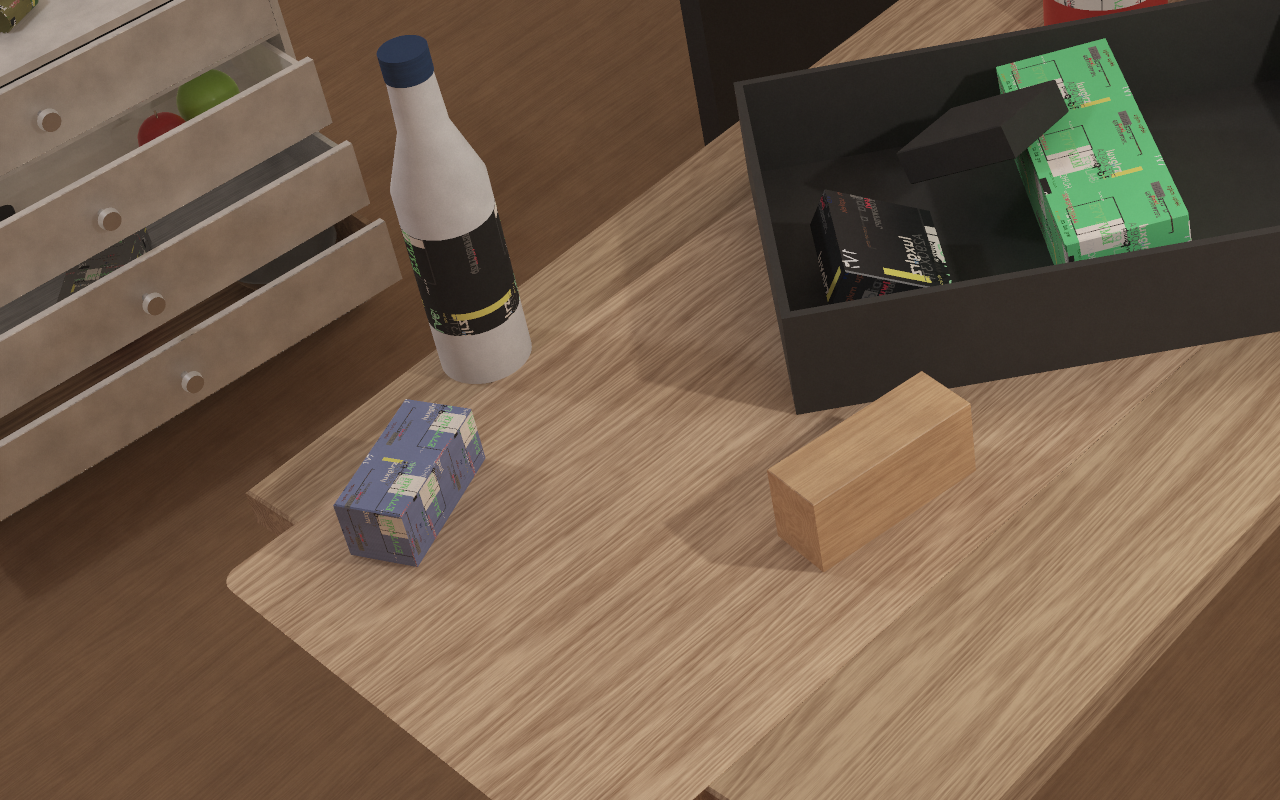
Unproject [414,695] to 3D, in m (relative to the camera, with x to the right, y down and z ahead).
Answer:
(-0.123, 0.161, 1.136)

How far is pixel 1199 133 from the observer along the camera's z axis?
4.585ft

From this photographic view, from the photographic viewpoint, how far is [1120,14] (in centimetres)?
139.0

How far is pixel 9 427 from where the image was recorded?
8.558ft

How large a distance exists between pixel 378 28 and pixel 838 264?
232.1 centimetres

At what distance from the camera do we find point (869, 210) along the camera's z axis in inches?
51.91

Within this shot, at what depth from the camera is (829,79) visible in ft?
4.604

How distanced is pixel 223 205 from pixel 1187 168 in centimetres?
161.8

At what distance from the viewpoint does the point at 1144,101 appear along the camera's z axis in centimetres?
143.3

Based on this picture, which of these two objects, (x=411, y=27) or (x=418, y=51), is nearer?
(x=418, y=51)

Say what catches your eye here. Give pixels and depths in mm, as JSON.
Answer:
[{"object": "box", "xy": [983, 132], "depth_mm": 1282}, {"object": "block", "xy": [872, 470], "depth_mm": 1136}]

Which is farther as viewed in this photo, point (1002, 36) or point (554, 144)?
point (554, 144)

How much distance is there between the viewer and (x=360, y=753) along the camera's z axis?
227.1cm

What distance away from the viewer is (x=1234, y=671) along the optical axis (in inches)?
84.99

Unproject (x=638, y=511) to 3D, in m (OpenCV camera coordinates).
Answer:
(-0.001, 0.065, 1.216)

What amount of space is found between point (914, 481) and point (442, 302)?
0.320m

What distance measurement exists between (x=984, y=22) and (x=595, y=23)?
186.4cm

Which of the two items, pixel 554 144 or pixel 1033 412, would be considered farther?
pixel 554 144
